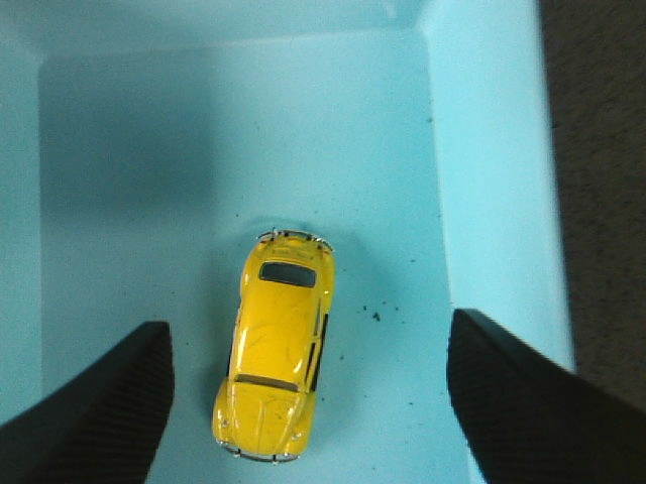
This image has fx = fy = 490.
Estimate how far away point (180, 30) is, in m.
0.258
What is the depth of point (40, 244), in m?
0.267
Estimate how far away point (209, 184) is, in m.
0.271
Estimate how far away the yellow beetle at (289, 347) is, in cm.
22.6
